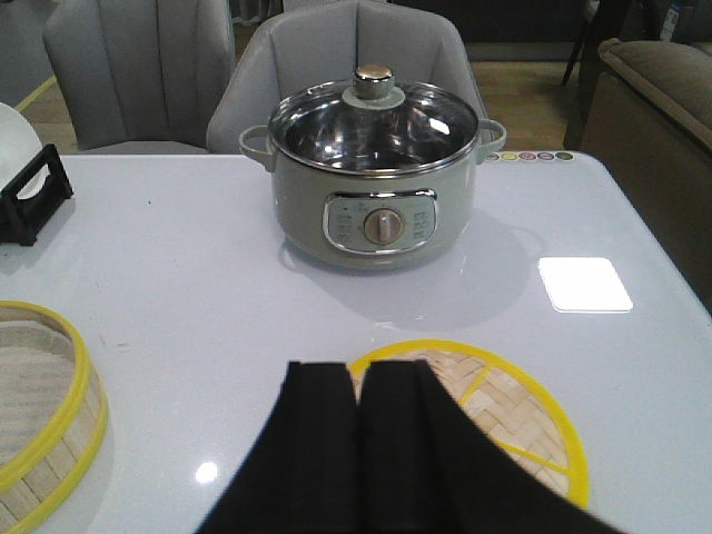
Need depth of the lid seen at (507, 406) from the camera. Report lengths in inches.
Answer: 18.0 in
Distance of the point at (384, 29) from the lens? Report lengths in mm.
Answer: 924 mm
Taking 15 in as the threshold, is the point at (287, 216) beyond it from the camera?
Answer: yes
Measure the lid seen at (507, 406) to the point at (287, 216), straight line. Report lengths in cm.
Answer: 31.0 cm
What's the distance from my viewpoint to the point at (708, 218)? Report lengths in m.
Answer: 1.136 m
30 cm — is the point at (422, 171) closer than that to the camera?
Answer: no
